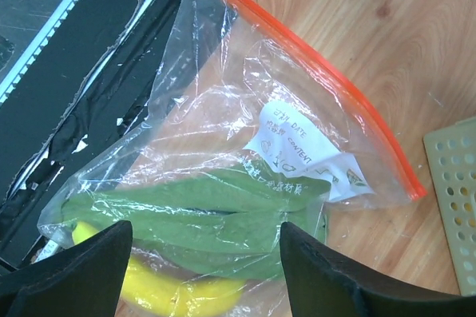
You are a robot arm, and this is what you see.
Turn this photo 90° to the right: does the white label at [288, 141] end up above or below the yellow banana at [173, 299]? Answer: below
If the photo is flipped horizontally, on which side of the yellow banana at [173, 299] would the white label at [288, 141] appear: right or left? Answer: left
If the items were numbered upward starting from the bottom of the picture, which of the yellow banana at [173, 299] or the white label at [288, 141] gets the smaller number? Answer: the yellow banana
